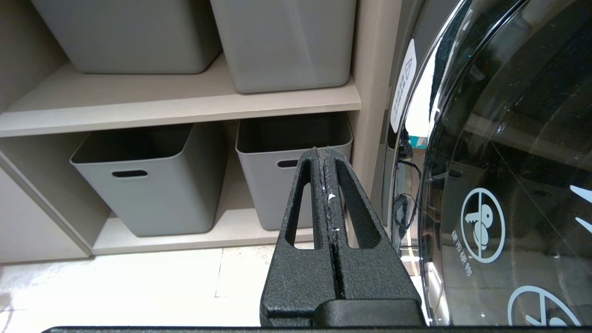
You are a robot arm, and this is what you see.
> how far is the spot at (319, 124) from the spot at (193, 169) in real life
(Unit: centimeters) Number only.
33.7
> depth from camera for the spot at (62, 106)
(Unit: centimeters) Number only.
60.0
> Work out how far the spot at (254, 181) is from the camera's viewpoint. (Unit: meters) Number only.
0.688
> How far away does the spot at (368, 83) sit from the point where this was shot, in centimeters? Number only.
47.7
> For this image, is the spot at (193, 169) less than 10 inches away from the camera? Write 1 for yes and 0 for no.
0
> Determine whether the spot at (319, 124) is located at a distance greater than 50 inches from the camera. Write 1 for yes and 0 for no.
0
